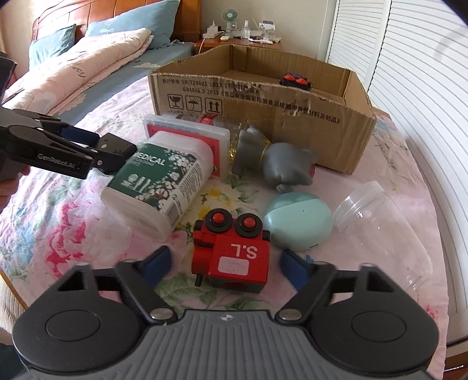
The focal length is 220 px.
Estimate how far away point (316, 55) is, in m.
1.182
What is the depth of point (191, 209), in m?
0.186
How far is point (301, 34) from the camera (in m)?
1.080
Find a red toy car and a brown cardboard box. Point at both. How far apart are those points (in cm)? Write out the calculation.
Red toy car: pixel (231, 252), depth ≈ 13.3 cm
Brown cardboard box: pixel (233, 82), depth ≈ 18.9 cm
Offset in the image plane ≈ 14.6 cm
Depth offset = 18.9 - 13.3 = 5.6 cm
Distance = sqrt(offset in the image plane^2 + depth offset^2) = sqrt(14.6^2 + 5.6^2) = 15.6 cm
